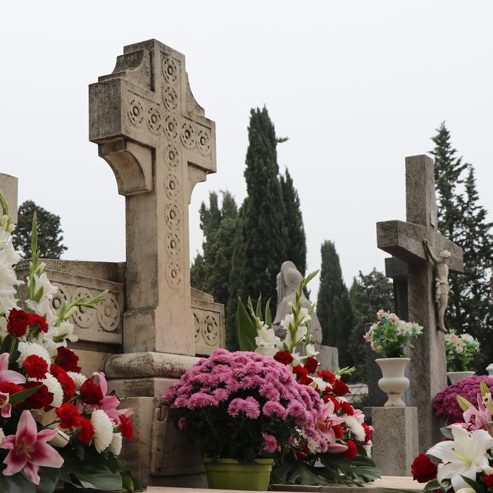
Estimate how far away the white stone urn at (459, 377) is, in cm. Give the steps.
Edges: (447, 378), (474, 371)
True span: about 33.8 cm
Span in the image = sqrt((474 - 447)^2 + (378 - 371)^2) = 28 px
Focal length: about 840 px
Distance = focal length * true span / span in the image = 840 * 33.8 / 28 = 1014.0 cm
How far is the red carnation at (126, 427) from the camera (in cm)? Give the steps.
Edges: (126, 415), (126, 440)
True span: about 11.9 cm
Span in the image = 440 - 415 = 25 px
Distance = focal length * true span / span in the image = 840 * 11.9 / 25 = 399.8 cm
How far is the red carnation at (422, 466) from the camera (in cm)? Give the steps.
Edges: (424, 453), (424, 483)
True span: about 13.9 cm
Span in the image = 483 - 453 = 30 px
Distance = focal length * true span / span in the image = 840 * 13.9 / 30 = 389.2 cm
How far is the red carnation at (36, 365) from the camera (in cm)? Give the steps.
Edges: (22, 367), (47, 367)
True span: about 10.8 cm
Span in the image = 47 - 22 = 25 px
Distance = focal length * true span / span in the image = 840 * 10.8 / 25 = 362.9 cm
